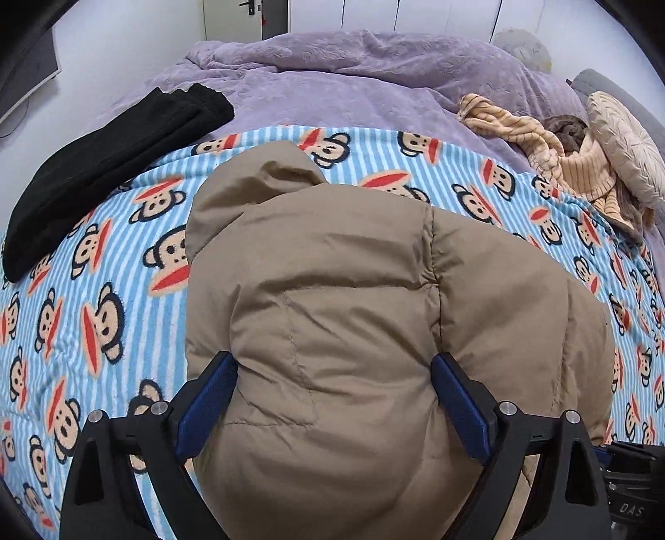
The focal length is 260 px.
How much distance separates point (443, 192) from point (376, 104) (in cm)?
27.1

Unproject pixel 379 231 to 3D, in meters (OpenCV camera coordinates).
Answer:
(0.017, -0.020, 0.096)

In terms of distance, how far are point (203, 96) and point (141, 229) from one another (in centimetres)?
27.5

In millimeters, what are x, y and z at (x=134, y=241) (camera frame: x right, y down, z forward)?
(-213, -46, 210)

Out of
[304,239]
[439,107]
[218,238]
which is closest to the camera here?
[304,239]

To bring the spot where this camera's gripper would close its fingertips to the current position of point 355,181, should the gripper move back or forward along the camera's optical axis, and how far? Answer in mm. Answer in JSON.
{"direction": "forward", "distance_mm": 151}

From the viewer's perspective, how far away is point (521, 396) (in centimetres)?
7.1

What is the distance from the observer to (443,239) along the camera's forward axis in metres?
0.099

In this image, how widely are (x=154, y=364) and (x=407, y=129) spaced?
0.454 metres

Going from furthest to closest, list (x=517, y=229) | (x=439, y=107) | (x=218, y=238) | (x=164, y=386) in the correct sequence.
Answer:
(x=439, y=107) → (x=517, y=229) → (x=164, y=386) → (x=218, y=238)

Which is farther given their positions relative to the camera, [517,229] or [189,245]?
[517,229]

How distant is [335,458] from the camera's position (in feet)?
0.227

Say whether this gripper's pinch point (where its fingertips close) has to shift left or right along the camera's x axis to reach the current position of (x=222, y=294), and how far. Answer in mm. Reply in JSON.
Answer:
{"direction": "left", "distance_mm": 46}

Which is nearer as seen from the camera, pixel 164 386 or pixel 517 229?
pixel 164 386

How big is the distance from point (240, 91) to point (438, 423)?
619 mm

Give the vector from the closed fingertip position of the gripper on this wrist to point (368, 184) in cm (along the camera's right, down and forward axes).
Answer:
(3.9, -15.1, 15.2)

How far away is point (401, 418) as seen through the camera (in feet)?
0.256

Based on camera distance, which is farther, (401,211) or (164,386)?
(164,386)

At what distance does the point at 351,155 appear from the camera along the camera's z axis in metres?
0.304

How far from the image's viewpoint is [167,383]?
0.157 meters

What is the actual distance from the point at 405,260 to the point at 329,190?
0.046 m

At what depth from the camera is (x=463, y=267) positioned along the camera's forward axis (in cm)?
9.3

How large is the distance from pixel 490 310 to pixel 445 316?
0.73 inches

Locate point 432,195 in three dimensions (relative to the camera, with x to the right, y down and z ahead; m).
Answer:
(0.121, -0.111, 0.290)

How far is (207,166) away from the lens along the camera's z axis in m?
0.267

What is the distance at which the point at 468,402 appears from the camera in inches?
2.77

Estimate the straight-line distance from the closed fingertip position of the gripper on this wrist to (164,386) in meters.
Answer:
0.141
